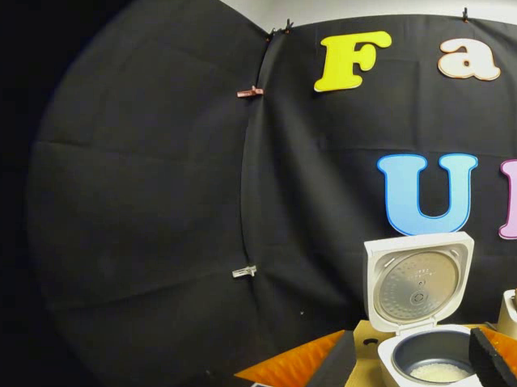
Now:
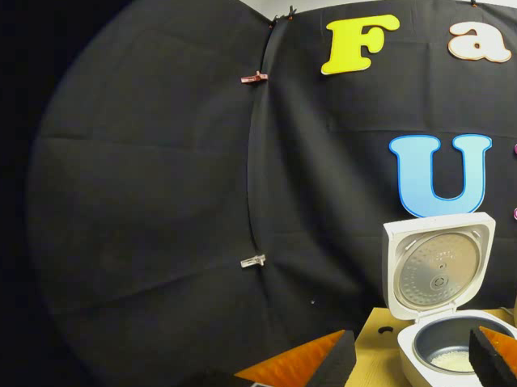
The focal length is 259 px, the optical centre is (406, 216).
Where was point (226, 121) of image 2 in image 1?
[222, 135]
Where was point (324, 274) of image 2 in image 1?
[313, 286]
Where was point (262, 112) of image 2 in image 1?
[257, 127]
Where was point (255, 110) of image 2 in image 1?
[250, 124]
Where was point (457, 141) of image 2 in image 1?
[444, 161]
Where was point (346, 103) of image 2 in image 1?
[337, 121]
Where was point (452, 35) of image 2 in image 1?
[442, 52]
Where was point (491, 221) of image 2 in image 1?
[469, 241]
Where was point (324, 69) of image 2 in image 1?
[317, 86]
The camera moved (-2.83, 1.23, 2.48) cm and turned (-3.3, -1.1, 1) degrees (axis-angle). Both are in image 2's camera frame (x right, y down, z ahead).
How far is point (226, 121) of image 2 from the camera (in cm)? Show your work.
In image 1: (222, 135)
Lens distortion: too large to triangulate
Depth by eye: about 62.9 cm
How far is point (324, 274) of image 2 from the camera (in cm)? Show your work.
In image 1: (313, 286)
Lens distortion: too large to triangulate
Depth by eye: about 87.8 cm
